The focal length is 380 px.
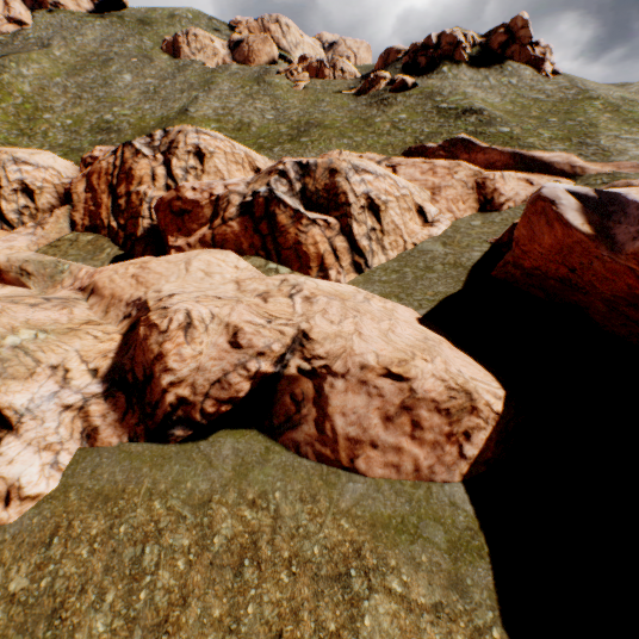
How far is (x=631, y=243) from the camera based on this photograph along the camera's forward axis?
13.0 meters

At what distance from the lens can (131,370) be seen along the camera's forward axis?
15108 millimetres

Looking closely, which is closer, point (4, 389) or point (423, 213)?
point (4, 389)

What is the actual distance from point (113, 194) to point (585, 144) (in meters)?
43.0

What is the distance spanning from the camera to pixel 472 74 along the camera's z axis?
58580 mm

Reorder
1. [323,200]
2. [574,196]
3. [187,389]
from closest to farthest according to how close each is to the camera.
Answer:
1. [187,389]
2. [574,196]
3. [323,200]

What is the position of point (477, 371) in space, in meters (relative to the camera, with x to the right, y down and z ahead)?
(5.82, 1.90, 13.95)

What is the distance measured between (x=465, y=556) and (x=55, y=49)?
102 m

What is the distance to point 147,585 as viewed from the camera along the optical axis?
1065 centimetres

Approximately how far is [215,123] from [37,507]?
54.8 meters

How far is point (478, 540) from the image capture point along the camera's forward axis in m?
10.6

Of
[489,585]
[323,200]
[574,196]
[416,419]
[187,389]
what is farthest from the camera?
[323,200]

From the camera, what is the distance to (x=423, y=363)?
44.6 ft

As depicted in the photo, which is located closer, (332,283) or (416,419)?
(416,419)

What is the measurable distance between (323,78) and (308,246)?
66.6 m

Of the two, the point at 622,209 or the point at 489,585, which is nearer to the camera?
the point at 489,585

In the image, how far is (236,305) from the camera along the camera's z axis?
614 inches

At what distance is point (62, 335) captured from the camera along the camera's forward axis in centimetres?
1640

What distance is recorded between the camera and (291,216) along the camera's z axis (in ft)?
75.4

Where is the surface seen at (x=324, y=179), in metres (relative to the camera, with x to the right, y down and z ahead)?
(0.36, -9.01, 24.34)

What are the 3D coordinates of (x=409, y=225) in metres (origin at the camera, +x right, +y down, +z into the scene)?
(6.19, -6.45, 25.97)

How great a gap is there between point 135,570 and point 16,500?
514 centimetres

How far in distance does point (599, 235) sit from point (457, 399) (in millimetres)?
8511
